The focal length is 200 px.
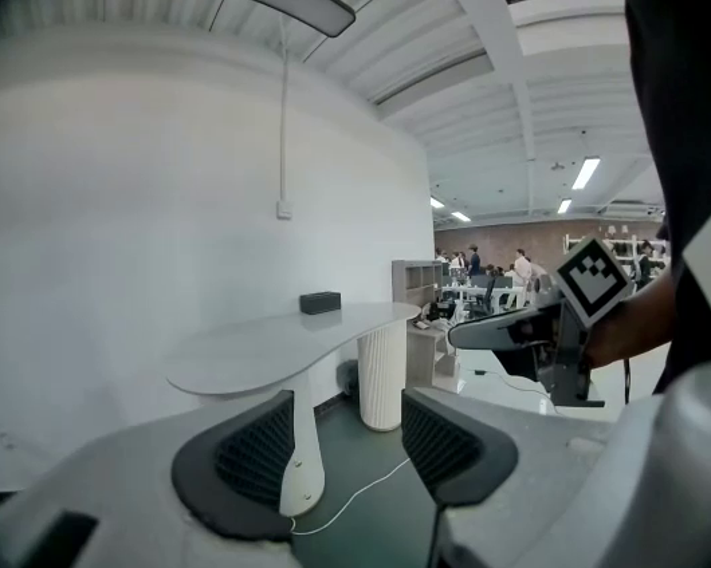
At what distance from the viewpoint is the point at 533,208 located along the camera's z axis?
14.933ft

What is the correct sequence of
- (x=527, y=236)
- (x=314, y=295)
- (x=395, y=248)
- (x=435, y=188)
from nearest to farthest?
(x=314, y=295), (x=395, y=248), (x=435, y=188), (x=527, y=236)

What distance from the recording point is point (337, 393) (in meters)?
1.384

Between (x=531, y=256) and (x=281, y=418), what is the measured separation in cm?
715.6

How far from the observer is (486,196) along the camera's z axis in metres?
4.407

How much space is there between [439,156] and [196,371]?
377.4 centimetres

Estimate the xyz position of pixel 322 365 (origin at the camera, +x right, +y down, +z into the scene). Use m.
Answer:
(-0.221, 0.547, 1.293)

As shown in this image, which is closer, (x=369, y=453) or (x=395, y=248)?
(x=369, y=453)

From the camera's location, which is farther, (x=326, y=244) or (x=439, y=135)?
(x=439, y=135)

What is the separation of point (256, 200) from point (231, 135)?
15.31 inches

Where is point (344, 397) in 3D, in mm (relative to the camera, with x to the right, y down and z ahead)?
(-86, 867, 1416)

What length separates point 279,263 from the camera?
1074mm

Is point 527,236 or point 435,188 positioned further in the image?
point 527,236

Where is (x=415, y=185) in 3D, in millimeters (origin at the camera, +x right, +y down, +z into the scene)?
(696, -1159, 2213)

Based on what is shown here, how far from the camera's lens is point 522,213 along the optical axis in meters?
5.003

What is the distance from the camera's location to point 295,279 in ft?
3.768

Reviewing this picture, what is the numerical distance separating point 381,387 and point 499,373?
1887 millimetres

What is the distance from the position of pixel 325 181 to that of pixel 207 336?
45.46 inches

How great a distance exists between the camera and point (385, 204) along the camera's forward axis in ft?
5.808

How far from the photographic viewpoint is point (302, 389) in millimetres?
605

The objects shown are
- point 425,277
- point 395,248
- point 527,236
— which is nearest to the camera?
point 395,248

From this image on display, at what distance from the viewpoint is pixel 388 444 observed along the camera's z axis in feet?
3.203

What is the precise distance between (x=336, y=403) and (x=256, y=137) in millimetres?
1825
